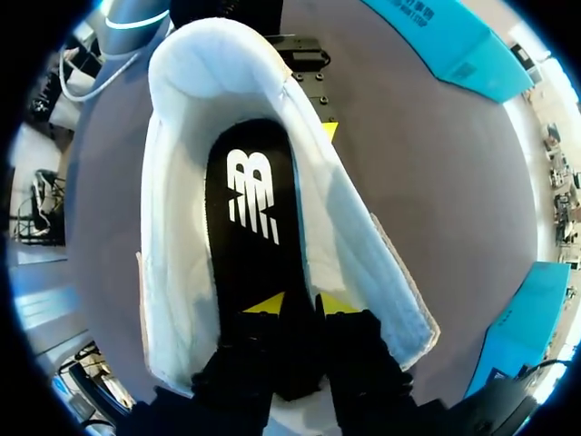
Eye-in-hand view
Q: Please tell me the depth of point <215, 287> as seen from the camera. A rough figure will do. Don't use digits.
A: Eleven centimetres.
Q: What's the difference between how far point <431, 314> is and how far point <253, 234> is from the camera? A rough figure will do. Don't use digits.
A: Five centimetres.
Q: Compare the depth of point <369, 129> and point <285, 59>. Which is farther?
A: Point <369, 129>.
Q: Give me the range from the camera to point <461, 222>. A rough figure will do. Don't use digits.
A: Sixteen centimetres.
